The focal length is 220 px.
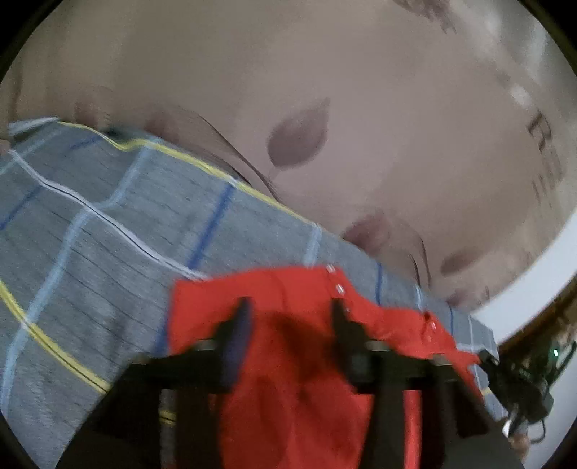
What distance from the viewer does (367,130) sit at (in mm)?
195

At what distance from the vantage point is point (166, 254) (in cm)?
15.4

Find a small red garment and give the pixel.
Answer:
(289,361)

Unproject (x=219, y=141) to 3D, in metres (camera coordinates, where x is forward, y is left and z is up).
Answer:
(0.216, 0.076, 0.109)

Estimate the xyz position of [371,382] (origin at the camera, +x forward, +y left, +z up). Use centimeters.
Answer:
(6.4, -2.9, -5.0)

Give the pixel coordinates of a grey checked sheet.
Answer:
[90, 224]

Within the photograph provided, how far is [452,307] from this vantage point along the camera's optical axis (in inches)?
13.04

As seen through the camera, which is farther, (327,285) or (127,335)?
(327,285)

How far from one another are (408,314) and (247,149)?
262 mm

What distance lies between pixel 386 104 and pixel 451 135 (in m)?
0.080

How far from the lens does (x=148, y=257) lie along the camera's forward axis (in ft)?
0.467

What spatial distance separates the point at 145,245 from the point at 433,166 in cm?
28.7

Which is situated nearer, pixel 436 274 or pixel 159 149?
pixel 159 149

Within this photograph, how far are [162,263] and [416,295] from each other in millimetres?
331

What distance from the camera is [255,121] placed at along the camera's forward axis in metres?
0.201

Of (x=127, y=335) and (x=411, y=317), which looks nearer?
(x=127, y=335)

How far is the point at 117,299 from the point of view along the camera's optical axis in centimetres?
11.0

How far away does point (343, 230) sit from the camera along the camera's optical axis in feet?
0.918

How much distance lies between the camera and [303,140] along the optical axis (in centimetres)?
21.3
